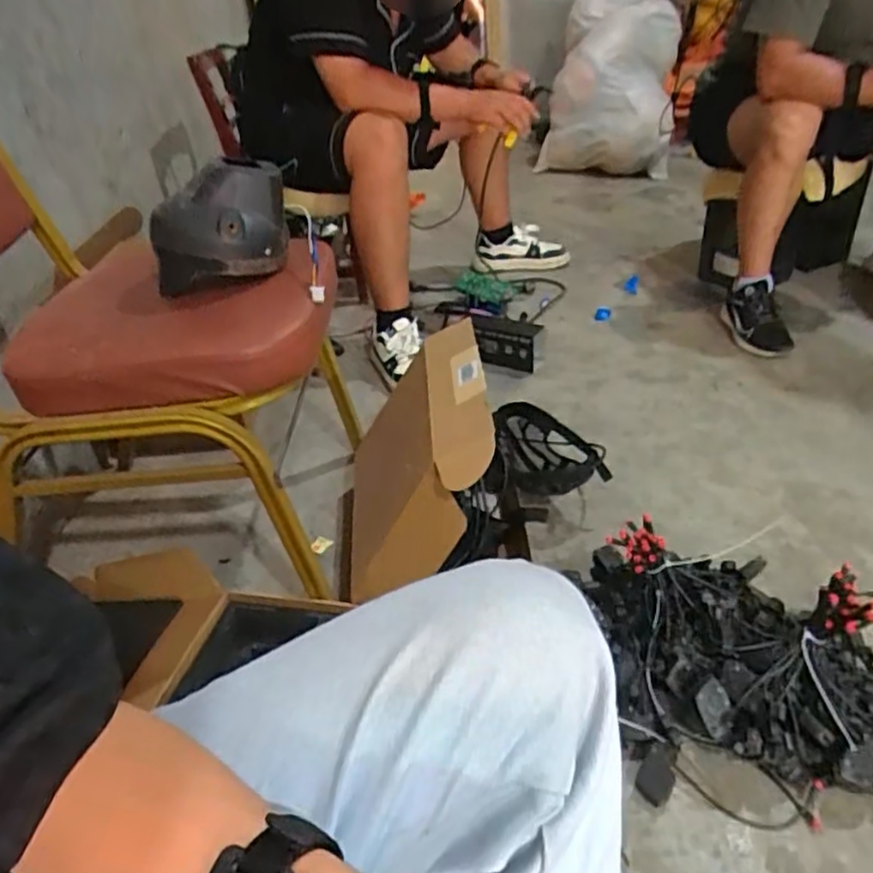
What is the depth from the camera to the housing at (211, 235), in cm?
89.7
